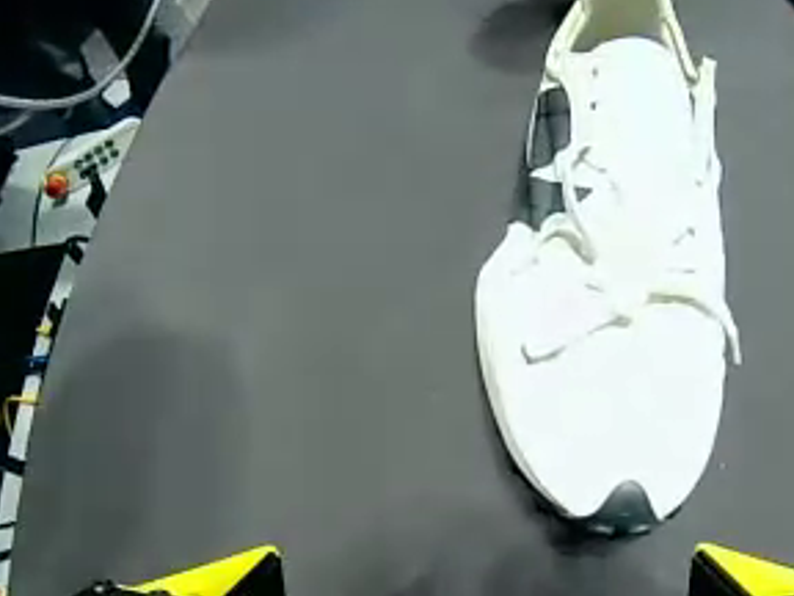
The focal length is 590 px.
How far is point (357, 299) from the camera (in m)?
0.29
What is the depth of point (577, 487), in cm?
20.5
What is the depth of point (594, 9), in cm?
26.2
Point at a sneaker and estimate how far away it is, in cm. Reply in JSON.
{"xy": [618, 280], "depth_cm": 21.7}
